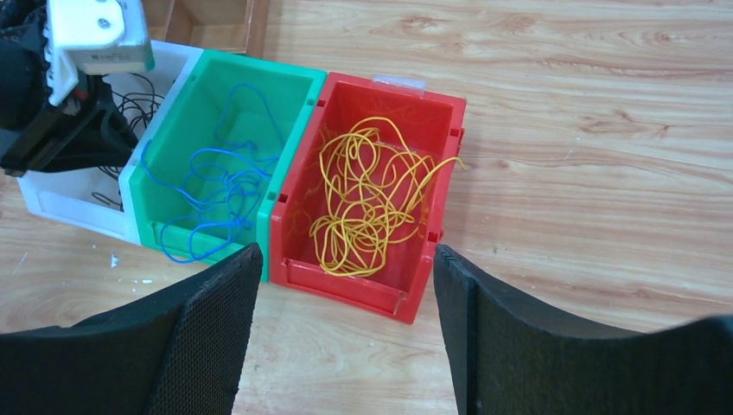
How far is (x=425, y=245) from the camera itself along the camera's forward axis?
0.257m

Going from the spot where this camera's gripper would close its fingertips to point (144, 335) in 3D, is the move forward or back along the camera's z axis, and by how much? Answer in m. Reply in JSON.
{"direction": "back", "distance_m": 0.080}

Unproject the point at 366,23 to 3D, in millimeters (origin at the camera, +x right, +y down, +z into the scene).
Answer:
(4, -220, 448)

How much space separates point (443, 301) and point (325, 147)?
21.4 cm

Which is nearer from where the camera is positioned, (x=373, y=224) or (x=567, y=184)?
(x=373, y=224)

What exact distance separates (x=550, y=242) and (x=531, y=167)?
0.077 metres

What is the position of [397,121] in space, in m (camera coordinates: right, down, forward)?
(0.031, -0.075, 0.334)

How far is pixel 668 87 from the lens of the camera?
387 millimetres

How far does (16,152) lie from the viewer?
0.243 m

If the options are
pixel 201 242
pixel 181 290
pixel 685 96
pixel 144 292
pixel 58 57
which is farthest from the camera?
pixel 685 96

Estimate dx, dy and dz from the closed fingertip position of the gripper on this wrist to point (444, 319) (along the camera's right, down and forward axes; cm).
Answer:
(3.5, 2.1, -1.7)

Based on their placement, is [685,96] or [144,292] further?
[685,96]

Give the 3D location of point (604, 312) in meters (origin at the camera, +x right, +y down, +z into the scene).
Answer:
(0.201, 0.089, 0.307)

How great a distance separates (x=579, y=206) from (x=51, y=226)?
51.5 centimetres

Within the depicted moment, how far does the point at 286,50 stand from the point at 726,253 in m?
0.479

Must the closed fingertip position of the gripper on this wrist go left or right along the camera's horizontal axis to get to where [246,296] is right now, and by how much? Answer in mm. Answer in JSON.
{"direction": "left", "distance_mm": 35}

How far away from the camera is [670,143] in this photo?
36.2 cm

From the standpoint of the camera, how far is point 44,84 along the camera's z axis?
0.233 m

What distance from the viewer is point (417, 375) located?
297 millimetres

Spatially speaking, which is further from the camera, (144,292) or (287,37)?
(287,37)

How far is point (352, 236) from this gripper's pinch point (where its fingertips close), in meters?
0.180

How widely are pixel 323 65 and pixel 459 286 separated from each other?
373 millimetres

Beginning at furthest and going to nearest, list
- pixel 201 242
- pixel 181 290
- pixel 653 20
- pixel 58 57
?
1. pixel 653 20
2. pixel 201 242
3. pixel 58 57
4. pixel 181 290

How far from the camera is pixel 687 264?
1.042 feet

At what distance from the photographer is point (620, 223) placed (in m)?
0.335

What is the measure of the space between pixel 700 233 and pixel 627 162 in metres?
0.085

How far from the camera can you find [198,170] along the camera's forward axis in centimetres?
35.7
